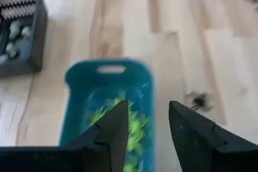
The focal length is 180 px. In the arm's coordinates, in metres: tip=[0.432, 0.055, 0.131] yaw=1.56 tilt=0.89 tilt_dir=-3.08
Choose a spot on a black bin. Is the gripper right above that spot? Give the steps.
Black bin: pixel (34, 35)
Where the gripper would land: (152, 145)
Gap right in the picture ≈ -0.161 m
Gap up in the picture ≈ 0.147 m
Picture right, in the arm's axes = (cos(yaw), sin(yaw)) = (cos(1.56), sin(1.56)) = (0.011, 1.000)
Picture up, in the arm's axes = (-sin(yaw), cos(yaw)) = (-1.000, 0.011)
Move = gap right * picture right + gap up * picture up = -0.161 * (0.011, 1.000) + 0.147 * (-1.000, 0.011) = (-0.149, -0.159) m
Target = tip + move = (0.432, 0.055) + (-0.149, -0.159) = (0.283, -0.104) m
Distance to move = sqrt((-0.149)^2 + (-0.159)^2) = 0.218 m
Lined up (within 0.02 m)? 0.218 >= 0.02, so no
